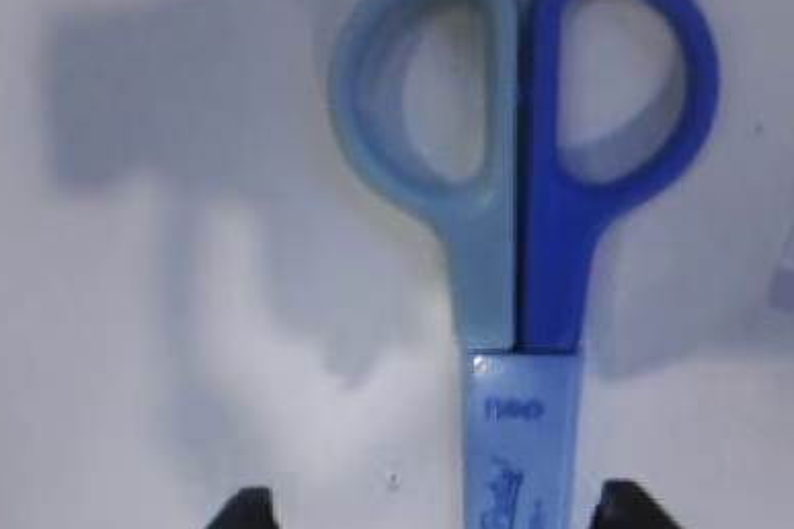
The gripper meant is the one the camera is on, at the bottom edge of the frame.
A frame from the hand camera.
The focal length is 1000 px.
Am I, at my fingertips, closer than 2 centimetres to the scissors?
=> No.
